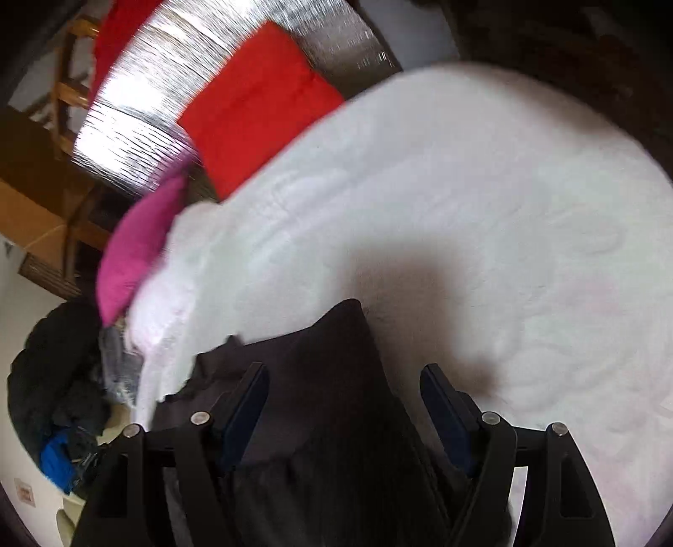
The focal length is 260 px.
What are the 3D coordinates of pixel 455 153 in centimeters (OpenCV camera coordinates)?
(10.3, -12.8, 18.9)

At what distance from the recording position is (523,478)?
88 mm

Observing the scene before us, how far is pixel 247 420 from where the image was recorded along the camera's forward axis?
8.4cm

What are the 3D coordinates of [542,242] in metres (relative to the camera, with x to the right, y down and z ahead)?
(0.130, -0.034, 0.126)

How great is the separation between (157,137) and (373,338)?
900mm

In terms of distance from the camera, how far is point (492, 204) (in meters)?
0.155

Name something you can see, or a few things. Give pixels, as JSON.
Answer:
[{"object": "dark garment", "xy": [336, 420]}]

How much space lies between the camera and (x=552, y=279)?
0.117m

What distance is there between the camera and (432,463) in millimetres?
123

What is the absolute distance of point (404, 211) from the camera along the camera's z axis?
19.9cm

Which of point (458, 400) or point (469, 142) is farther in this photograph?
point (469, 142)

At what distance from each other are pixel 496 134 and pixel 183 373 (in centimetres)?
52.5

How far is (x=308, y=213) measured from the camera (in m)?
0.278

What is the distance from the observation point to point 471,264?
6.00 inches

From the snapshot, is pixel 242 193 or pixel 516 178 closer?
pixel 516 178

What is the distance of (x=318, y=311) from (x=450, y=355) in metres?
0.114

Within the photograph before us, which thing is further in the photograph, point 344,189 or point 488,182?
point 344,189

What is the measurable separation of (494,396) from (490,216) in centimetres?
12.0
